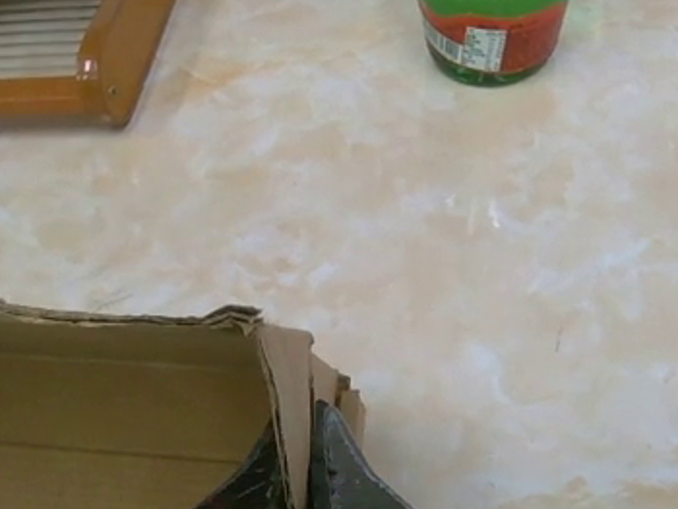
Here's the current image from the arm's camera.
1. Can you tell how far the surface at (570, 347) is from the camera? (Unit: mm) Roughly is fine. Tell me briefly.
266 millimeters.
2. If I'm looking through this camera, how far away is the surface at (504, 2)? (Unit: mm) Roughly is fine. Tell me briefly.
Maybe 318 millimeters.
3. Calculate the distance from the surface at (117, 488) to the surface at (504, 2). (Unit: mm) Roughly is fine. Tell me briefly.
Roughly 240 millimeters in a straight line.
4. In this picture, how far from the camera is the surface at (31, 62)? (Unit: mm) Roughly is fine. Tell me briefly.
Close to 410 millimeters.
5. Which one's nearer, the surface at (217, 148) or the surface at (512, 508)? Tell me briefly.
the surface at (512, 508)
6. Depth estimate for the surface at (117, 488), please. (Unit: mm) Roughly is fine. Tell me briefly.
248 millimeters or so.
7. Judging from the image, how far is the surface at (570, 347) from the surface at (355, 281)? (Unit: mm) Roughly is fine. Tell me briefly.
Just about 84 millimeters.
